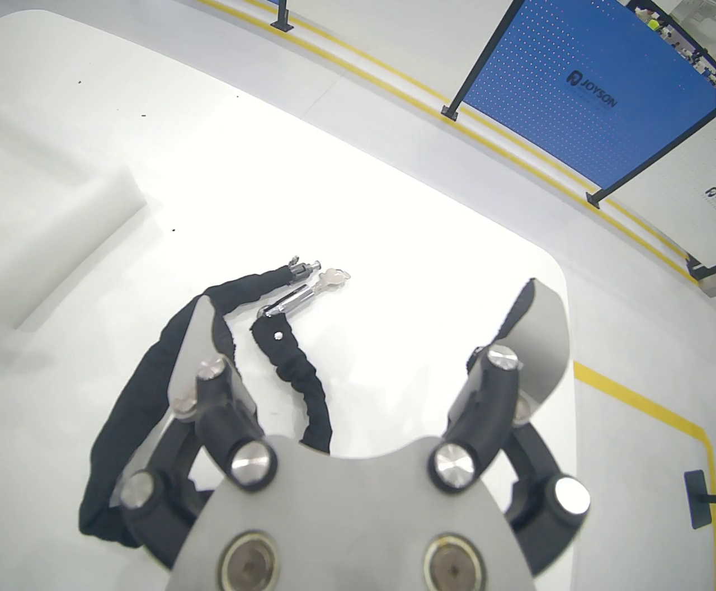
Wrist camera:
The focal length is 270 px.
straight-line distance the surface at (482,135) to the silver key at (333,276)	2.35 meters
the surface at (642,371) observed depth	1.52 meters
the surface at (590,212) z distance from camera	2.10 meters
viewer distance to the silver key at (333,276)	0.30 meters
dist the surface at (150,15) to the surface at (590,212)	3.58 meters
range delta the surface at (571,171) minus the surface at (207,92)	1.77 meters
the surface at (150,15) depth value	1.61 meters
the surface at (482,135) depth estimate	2.06 meters
